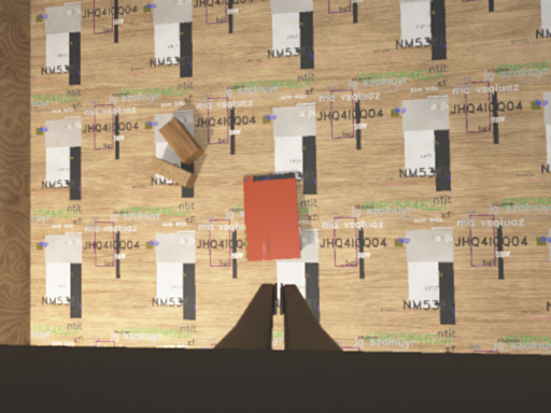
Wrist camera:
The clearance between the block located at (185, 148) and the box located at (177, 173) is 1 centimeter.
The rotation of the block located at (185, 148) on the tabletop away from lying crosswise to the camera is 52°.
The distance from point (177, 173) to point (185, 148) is 4 centimeters.
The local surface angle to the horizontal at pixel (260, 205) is 10°.
